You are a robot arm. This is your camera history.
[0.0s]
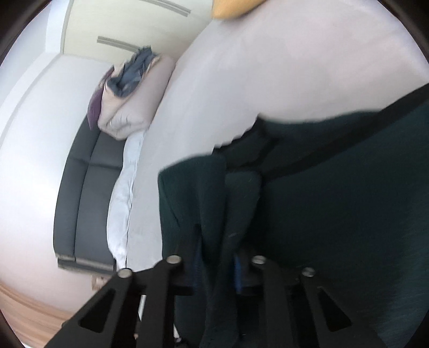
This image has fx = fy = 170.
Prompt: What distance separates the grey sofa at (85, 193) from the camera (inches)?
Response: 44.2

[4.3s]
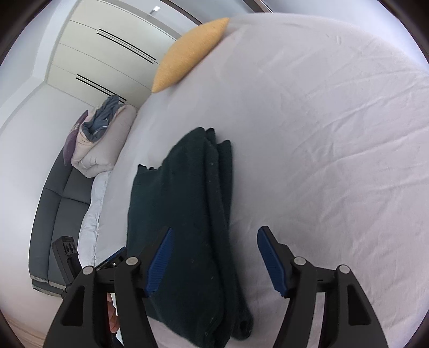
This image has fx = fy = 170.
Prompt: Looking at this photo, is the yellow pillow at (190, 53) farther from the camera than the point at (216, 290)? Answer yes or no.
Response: Yes

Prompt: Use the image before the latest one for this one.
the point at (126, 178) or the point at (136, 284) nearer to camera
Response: point at (136, 284)

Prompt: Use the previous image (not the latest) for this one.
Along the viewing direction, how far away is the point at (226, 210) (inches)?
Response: 4.6

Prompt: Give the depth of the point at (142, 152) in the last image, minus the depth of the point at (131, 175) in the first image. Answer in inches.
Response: -18.4

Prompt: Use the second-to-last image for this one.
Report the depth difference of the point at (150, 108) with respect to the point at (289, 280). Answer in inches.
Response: 35.5

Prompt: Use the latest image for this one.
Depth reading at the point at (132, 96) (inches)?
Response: 81.2

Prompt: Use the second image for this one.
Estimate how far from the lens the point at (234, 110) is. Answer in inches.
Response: 8.9

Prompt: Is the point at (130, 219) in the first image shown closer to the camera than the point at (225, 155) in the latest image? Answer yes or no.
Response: No

